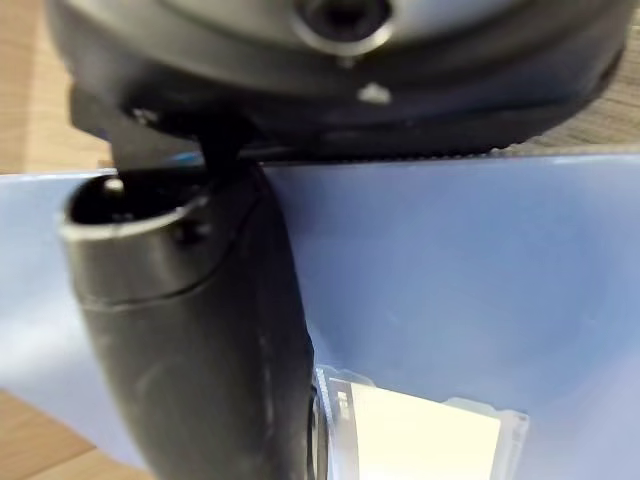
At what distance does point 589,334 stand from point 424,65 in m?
0.09

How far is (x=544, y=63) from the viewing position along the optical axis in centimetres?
6.0

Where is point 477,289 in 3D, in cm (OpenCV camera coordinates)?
(5.0, 1.5, 10.0)

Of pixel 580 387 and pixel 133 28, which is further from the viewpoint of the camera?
pixel 580 387

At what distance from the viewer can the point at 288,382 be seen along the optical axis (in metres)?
0.06

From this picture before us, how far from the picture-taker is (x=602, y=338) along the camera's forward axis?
0.295 feet

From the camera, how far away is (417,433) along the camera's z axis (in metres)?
0.12

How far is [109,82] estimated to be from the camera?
54 millimetres

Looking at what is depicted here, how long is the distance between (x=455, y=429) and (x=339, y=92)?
121 millimetres

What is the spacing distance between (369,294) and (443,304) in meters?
0.02

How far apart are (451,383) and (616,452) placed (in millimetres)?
48

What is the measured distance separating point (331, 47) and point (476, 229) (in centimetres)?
5.2

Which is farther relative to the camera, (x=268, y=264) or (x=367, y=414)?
(x=367, y=414)

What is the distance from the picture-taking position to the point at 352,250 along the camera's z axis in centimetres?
7.8

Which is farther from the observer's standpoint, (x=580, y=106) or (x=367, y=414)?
(x=367, y=414)

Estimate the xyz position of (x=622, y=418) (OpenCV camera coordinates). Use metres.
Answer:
(0.083, 0.049, 0.084)

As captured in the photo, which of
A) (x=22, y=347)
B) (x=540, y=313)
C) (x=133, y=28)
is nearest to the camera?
(x=133, y=28)

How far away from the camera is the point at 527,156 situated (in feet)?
0.20

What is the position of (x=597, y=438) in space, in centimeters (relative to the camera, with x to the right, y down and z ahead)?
(8.2, 5.8, 9.0)

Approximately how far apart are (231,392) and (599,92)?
9.6cm

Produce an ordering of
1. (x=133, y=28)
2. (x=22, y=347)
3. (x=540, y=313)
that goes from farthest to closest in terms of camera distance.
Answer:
(x=22, y=347) > (x=540, y=313) > (x=133, y=28)

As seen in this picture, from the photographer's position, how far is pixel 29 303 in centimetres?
11.3

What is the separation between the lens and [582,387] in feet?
0.32
